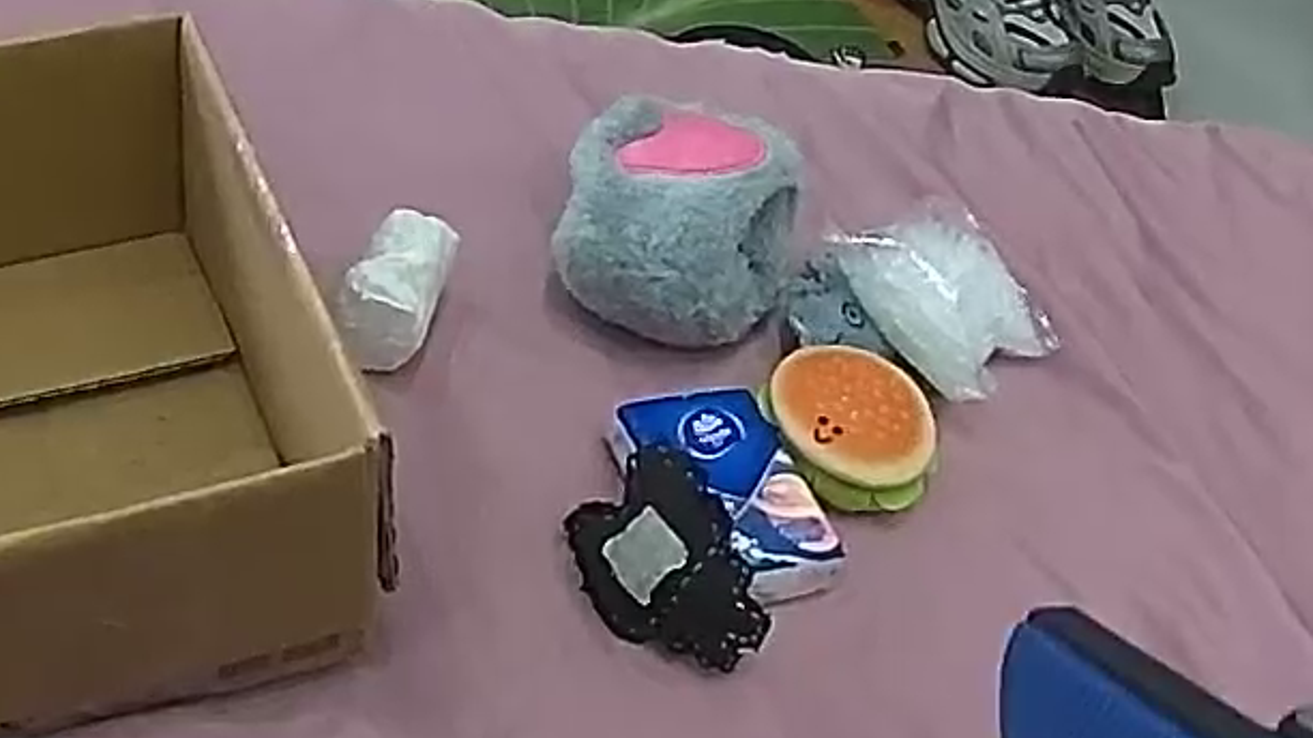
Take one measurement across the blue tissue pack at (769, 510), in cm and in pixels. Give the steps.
Physical size ≈ 8.0 cm
Edges: (650, 399), (837, 573)
Apparent size = √((837 - 650)² + (573 - 399)²) = 255 px
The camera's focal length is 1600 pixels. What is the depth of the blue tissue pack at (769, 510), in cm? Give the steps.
Depth = focal length · physical size / apparent size = 1600 · 8.0 / 255 = 50.2 cm
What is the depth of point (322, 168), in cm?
57.9
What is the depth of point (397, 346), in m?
0.511
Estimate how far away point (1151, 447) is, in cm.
52.4
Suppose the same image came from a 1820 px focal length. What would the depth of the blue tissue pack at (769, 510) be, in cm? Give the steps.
Depth = focal length · physical size / apparent size = 1820 · 8.0 / 255 = 57.1 cm
